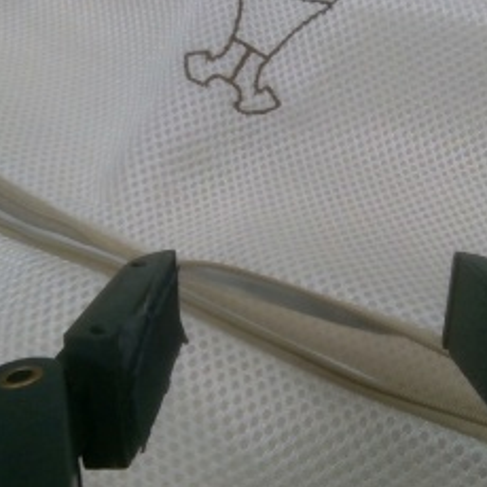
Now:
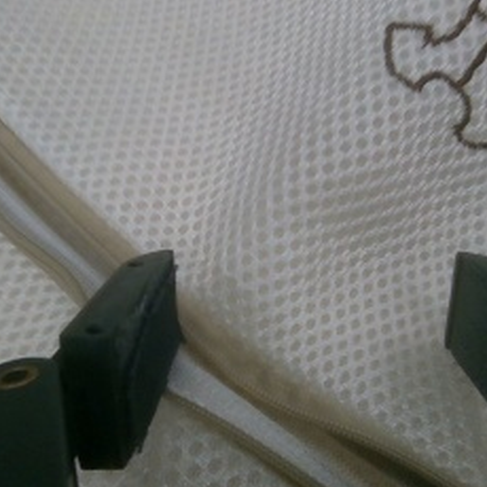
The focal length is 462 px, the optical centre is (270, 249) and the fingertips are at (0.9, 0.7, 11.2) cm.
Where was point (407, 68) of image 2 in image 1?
[198, 75]
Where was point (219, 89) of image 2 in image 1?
[95, 111]
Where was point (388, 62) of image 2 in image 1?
[187, 73]
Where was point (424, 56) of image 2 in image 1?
[206, 67]
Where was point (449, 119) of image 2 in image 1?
[229, 99]
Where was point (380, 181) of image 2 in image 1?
[195, 140]
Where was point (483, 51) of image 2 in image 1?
[242, 60]
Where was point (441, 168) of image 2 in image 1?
[230, 127]
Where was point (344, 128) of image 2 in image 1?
[164, 112]
